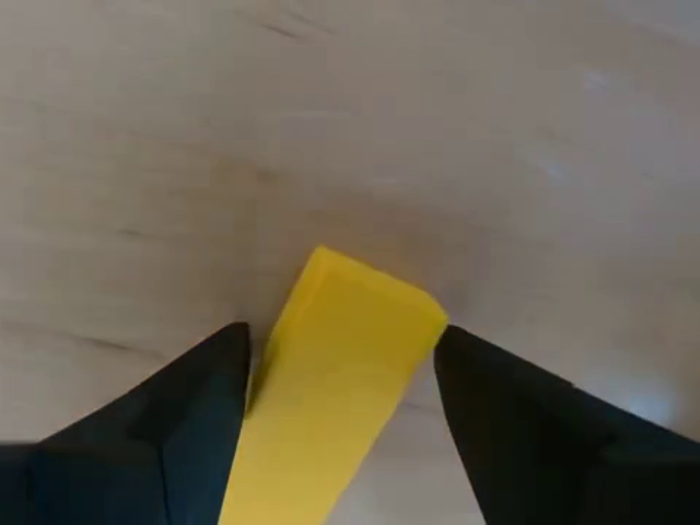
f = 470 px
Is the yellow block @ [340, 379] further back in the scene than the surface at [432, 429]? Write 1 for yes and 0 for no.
0
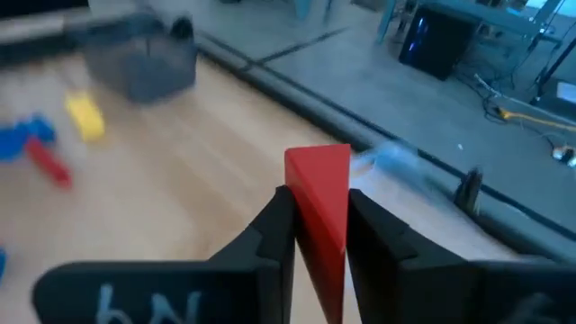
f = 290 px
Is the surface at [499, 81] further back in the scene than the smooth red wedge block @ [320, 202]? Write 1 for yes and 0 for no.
1
